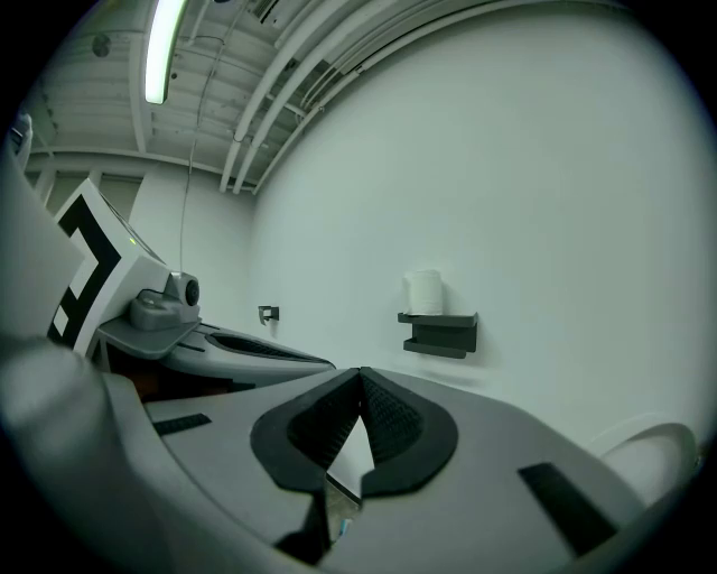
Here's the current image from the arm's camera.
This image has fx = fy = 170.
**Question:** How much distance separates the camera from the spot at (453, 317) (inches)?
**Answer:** Roughly 12.2 inches

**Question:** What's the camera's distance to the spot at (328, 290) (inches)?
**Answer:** Roughly 29.4 inches

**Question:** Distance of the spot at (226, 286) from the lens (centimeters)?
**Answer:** Roughly 173.4 centimeters

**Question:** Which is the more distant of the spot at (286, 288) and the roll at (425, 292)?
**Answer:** The spot at (286, 288)

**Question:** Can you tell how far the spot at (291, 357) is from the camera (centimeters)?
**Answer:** Roughly 11.8 centimeters

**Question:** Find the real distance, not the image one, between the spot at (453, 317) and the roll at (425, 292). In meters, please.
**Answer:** Roughly 0.085 meters

